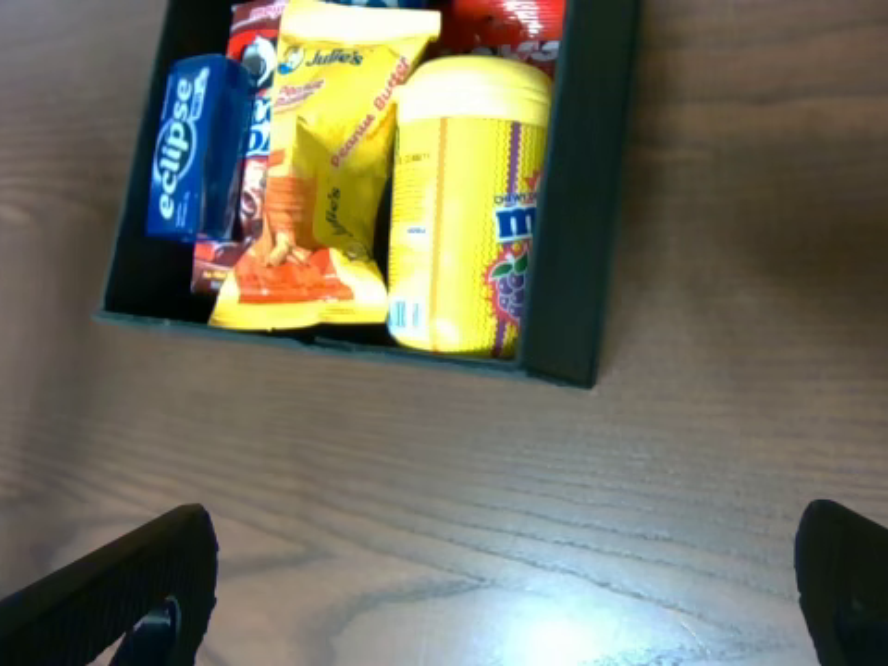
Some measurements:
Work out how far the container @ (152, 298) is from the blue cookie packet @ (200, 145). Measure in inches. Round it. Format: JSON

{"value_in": 3}

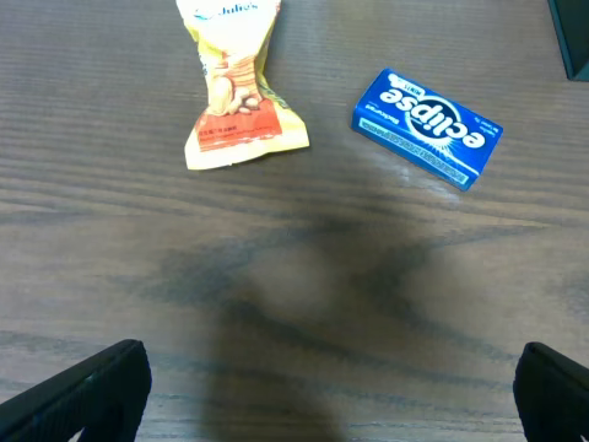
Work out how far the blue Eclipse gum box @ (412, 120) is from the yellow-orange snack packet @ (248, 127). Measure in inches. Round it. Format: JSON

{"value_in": 3}

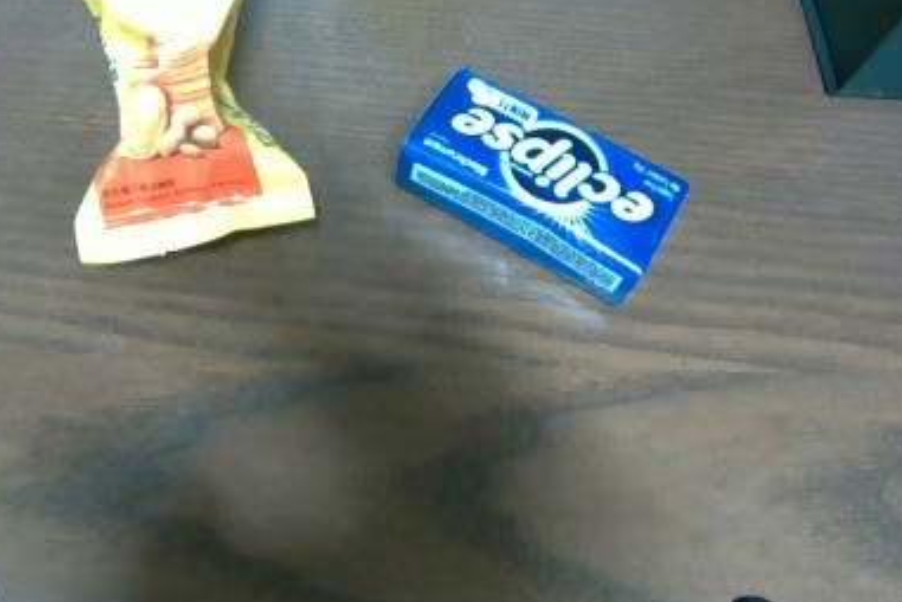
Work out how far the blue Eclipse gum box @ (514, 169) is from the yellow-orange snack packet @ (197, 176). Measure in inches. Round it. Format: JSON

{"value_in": 3}

